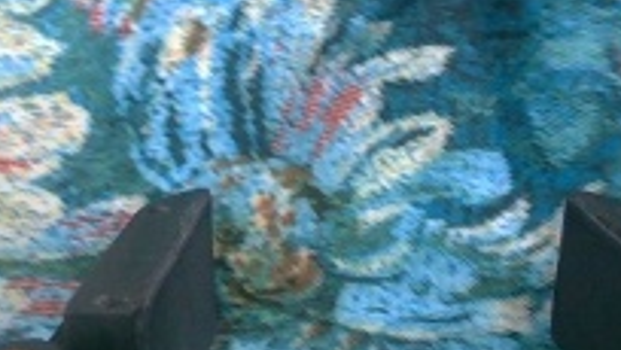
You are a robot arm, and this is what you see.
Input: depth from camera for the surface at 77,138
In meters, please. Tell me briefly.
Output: The surface at 77,138 sits about 0.098 meters away.
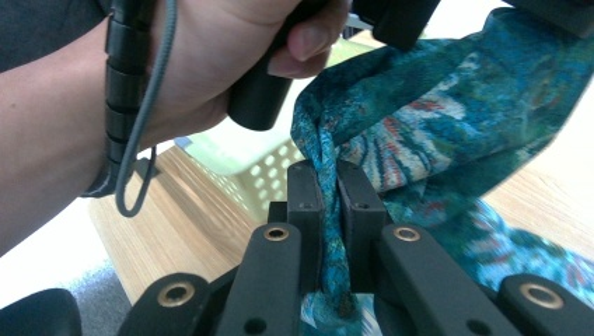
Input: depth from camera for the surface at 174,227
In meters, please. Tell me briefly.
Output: The surface at 174,227 sits about 0.306 meters away.
